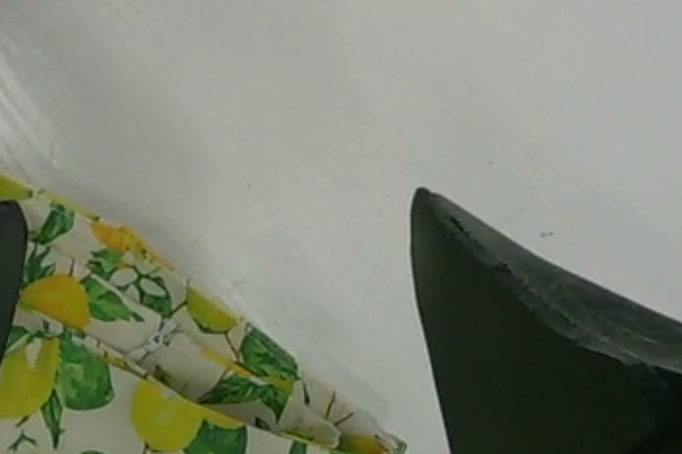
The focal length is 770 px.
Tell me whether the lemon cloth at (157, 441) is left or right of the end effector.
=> I'd say left.
